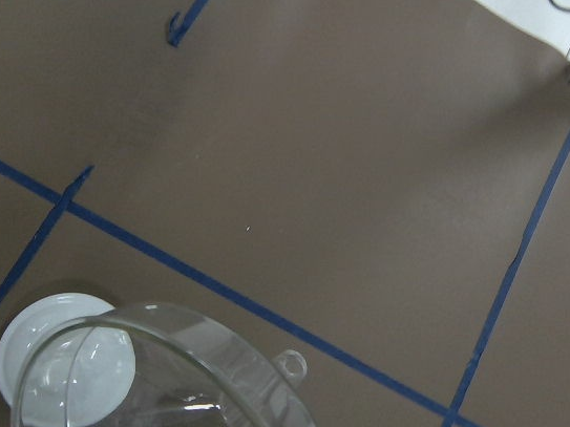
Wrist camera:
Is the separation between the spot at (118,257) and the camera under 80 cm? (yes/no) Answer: Yes.
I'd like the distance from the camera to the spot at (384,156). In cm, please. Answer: ~47.7 cm.
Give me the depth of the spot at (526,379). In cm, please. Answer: ~46.8 cm.
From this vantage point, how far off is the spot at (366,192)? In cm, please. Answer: ~46.8 cm.
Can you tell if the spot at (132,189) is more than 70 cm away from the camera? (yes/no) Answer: No.
